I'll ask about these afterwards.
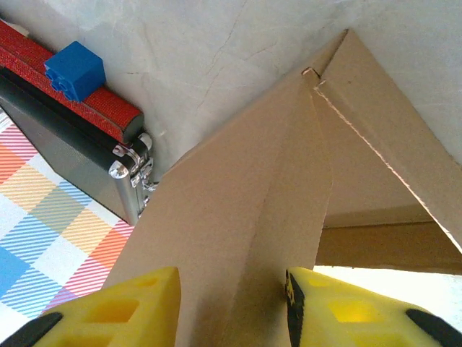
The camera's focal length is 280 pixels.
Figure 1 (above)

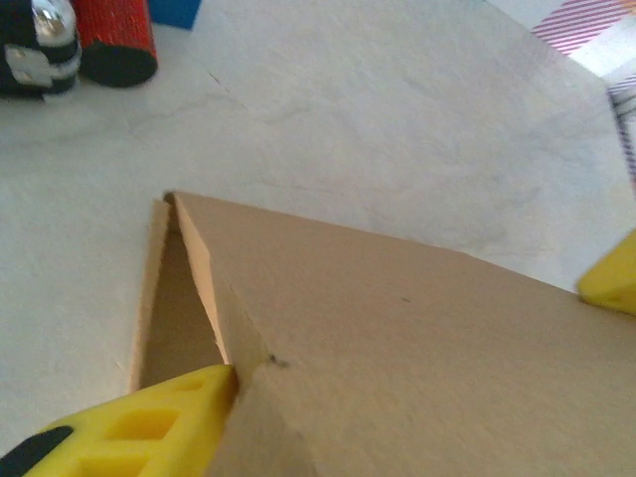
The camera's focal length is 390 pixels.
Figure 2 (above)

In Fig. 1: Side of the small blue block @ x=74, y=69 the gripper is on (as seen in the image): right
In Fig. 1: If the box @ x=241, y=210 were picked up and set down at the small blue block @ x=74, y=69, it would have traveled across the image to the left.
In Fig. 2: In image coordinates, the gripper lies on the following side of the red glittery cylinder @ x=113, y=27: right.
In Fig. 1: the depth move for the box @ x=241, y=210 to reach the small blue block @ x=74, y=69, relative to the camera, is farther
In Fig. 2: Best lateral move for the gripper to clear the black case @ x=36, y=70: right.
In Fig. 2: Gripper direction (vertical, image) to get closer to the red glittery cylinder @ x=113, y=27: up.
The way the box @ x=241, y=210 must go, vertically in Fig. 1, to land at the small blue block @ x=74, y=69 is up.
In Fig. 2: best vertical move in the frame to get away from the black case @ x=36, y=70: down
